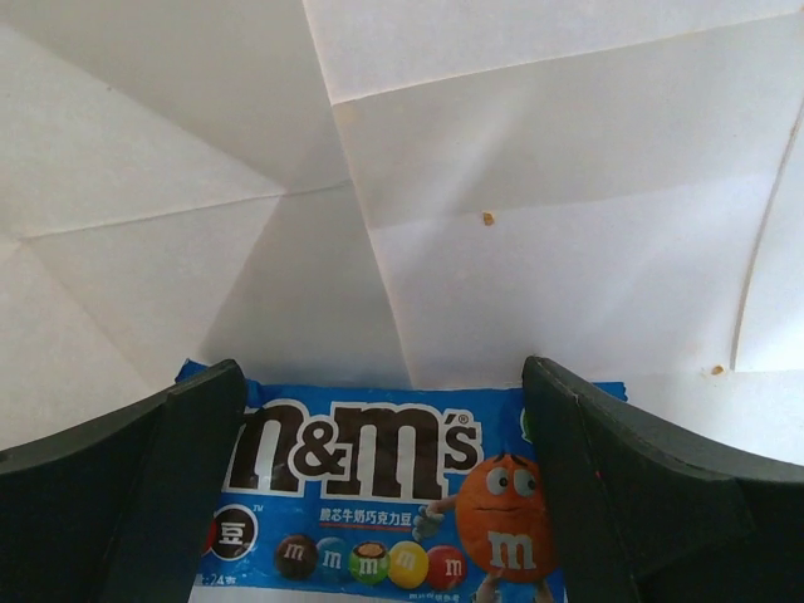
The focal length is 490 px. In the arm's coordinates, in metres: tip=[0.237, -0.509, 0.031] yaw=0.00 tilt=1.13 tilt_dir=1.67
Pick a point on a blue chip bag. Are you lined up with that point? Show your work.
Blue chip bag: pixel (372, 493)
Spot straight below the gripper: (390, 372)
Error right in the image ≈ 0.000 m
Error up in the image ≈ -0.034 m
Image right, in the arm's axes = (cos(yaw), sin(yaw)) = (cos(0.00), sin(0.00)) = (1.000, 0.000)
Image up, in the arm's axes = (-sin(yaw), cos(yaw)) = (0.000, 1.000)
Move = error right × image right + error up × image up = 0.000 × (1.000, 0.000) + (-0.034) × (0.000, 1.000) = (0.000, -0.034) m
Target = tip + move = (0.237, -0.509) + (0.000, -0.034) = (0.237, -0.543) m
Distance to move = √(0.000² + (-0.034)²) = 0.034 m
Lined up (within 0.02 m)? 0.034 ≥ 0.02, so no
